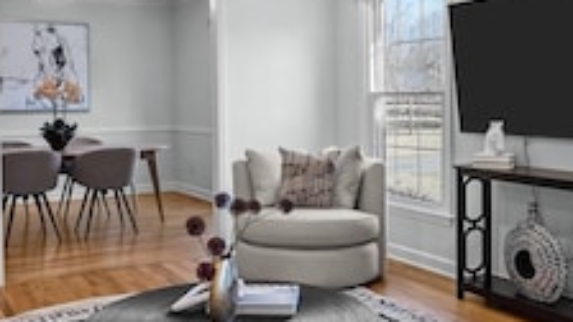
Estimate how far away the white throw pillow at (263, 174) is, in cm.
460.2
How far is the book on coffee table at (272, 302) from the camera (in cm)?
257.0
